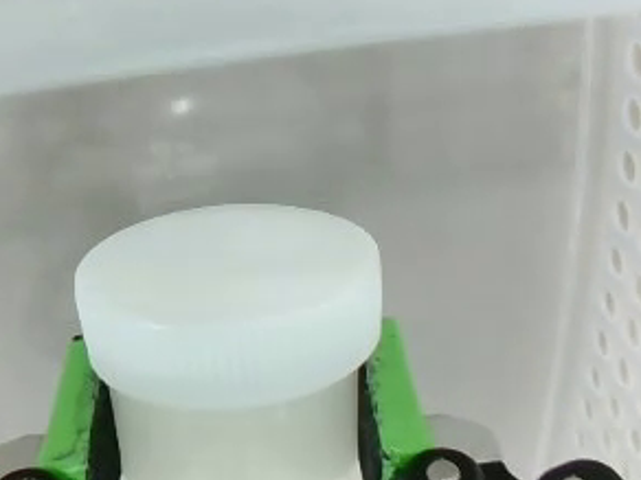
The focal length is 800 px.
From where this photo was taken, how far away is the spot at pixel (x=207, y=202)?
(a) 7.4 cm
(b) 16.7 cm
(c) 4.9 cm
(d) 11.1 cm
(b)
I'm trying to tell which is farther from the camera, the spot at pixel (x=178, y=448) or the spot at pixel (x=578, y=286).
(a) the spot at pixel (x=178, y=448)
(b) the spot at pixel (x=578, y=286)
(b)
Work out how far the translucent flask @ (x=227, y=277) is from the camera's viewpoint.
(a) 23.0 cm
(b) 40.8 cm
(c) 12.9 cm
(d) 72.6 cm
(c)
I'd like to know the distance between the translucent flask @ (x=227, y=277) and the spot at pixel (x=523, y=55).
(a) 7.9 cm
(b) 16.6 cm
(a)
